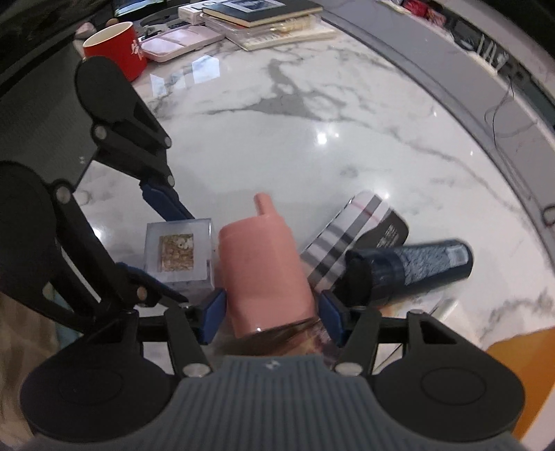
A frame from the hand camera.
The photo places the red mug near x=116, y=47 at a depth of 9 inches.
The depth of the pink cup near x=263, y=273 is 6 inches.
The additional distance from the camera to the pink tray near x=180, y=41, beyond the spot at pixel x=489, y=296, is 5 inches.
Depth-wise, of the spot at pixel x=353, y=67 and the spot at pixel x=173, y=225, the nearer is the spot at pixel x=173, y=225.
Looking at the spot at pixel x=485, y=168 and the spot at pixel x=58, y=248, what sits nearer the lens is the spot at pixel x=58, y=248.
